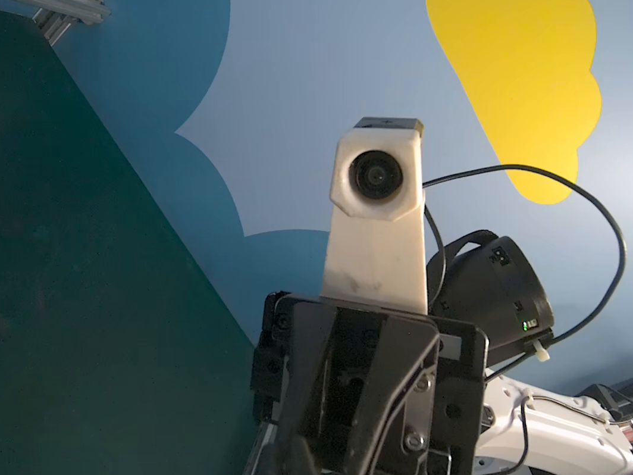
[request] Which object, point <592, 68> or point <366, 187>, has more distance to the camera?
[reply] point <592, 68>
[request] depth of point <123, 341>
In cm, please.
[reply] 46.6
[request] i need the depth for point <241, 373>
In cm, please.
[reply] 64.5
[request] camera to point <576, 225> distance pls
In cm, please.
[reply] 64.1
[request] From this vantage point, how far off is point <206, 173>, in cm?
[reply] 68.1
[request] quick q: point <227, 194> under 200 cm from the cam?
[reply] Yes
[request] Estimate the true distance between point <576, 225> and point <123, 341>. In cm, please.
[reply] 66.0
